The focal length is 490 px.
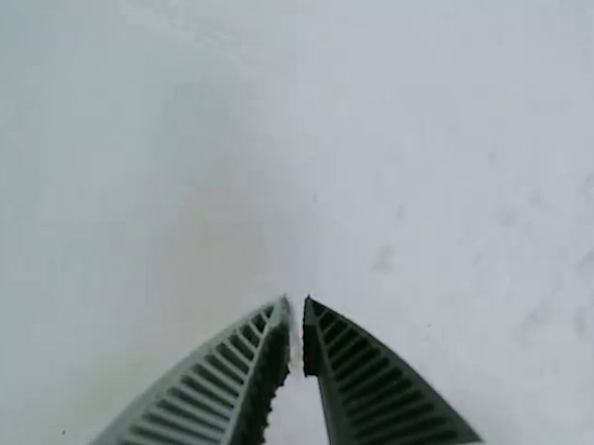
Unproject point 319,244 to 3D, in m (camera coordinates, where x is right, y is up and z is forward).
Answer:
(0.011, -0.010, 0.235)

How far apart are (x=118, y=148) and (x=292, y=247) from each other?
0.398 feet

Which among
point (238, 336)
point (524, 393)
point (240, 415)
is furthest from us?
point (524, 393)

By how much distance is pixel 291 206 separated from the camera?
0.803 ft

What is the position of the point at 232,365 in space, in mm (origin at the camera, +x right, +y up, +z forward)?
(-14, -30, 103)

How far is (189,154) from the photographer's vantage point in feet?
0.882

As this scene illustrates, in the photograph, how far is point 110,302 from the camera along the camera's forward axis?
0.254 metres

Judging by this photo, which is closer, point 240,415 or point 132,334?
point 240,415

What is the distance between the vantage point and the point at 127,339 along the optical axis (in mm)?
245

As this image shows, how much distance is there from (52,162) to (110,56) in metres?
0.073

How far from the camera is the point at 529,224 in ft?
0.706

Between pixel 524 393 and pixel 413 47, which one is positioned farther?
pixel 413 47

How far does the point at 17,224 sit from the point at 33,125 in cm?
6.3

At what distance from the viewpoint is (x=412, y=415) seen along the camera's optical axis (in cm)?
9.0

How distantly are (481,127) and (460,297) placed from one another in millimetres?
84

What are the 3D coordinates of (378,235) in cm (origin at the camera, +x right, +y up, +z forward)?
(3.9, -0.6, 22.9)

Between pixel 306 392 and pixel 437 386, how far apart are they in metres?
0.056

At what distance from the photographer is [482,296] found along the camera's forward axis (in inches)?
8.29

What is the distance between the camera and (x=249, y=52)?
0.917 ft

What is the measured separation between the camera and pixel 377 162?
24.1 centimetres

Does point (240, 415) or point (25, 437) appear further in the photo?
point (25, 437)

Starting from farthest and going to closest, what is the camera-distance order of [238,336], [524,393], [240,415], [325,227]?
[325,227] → [524,393] → [238,336] → [240,415]
